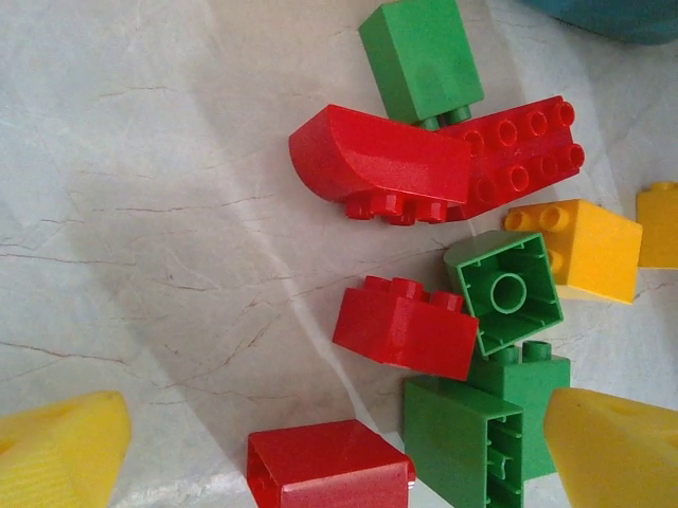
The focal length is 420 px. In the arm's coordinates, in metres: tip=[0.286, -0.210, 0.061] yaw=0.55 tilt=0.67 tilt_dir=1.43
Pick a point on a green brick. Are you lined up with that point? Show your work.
Green brick: pixel (415, 42)
Going straight down, the gripper lands at: (274, 373)
Error right in the picture ~ 0.041 m
Error up in the picture ~ 0.106 m
Picture right, in the arm's axes = (cos(yaw), sin(yaw)) = (cos(0.55), sin(0.55)) = (0.853, 0.523)
Picture up, in the arm's axes = (-sin(yaw), cos(yaw)) = (-0.523, 0.853)
Move = error right * picture right + error up * picture up = 0.041 * (0.853, 0.523) + 0.106 * (-0.523, 0.853) = (-0.020, 0.112) m
Goal = tip + move = (0.286, -0.210) + (-0.020, 0.112) = (0.266, -0.098) m
Length of the move = sqrt((-0.020)**2 + 0.112**2) = 0.114 m
Lined up (within 0.02 m)? 0.114 >= 0.02, so no
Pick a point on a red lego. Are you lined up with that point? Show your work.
Red lego: pixel (337, 465)
Going straight down, the gripper lands at: (274, 373)
Error right in the picture ~ 0.009 m
Error up in the picture ~ -0.020 m
Picture right, in the arm's axes = (cos(yaw), sin(yaw)) = (cos(0.55), sin(0.55)) = (0.853, 0.523)
Picture up, in the arm's axes = (-sin(yaw), cos(yaw)) = (-0.523, 0.853)
Move = error right * picture right + error up * picture up = 0.009 * (0.853, 0.523) + (-0.020) * (-0.523, 0.853) = (0.018, -0.012) m
Goal = tip + move = (0.286, -0.210) + (0.018, -0.012) = (0.304, -0.222) m
Length of the move = sqrt(0.018**2 + (-0.012)**2) = 0.022 m
Lined up (within 0.02 m)? 0.022 >= 0.02, so no
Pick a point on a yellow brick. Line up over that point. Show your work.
Yellow brick: pixel (658, 203)
Going straight down, the gripper lands at: (274, 373)
Error right in the picture ~ 0.189 m
Error up in the picture ~ 0.064 m
Picture right, in the arm's axes = (cos(yaw), sin(yaw)) = (cos(0.55), sin(0.55)) = (0.853, 0.523)
Picture up, in the arm's axes = (-sin(yaw), cos(yaw)) = (-0.523, 0.853)
Move = error right * picture right + error up * picture up = 0.189 * (0.853, 0.523) + 0.064 * (-0.523, 0.853) = (0.128, 0.153) m
Goal = tip + move = (0.286, -0.210) + (0.128, 0.153) = (0.414, -0.057) m
Length of the move = sqrt(0.128**2 + 0.153**2) = 0.199 m
Already lined up (within 0.02 m)? 0.199 >= 0.02, so no
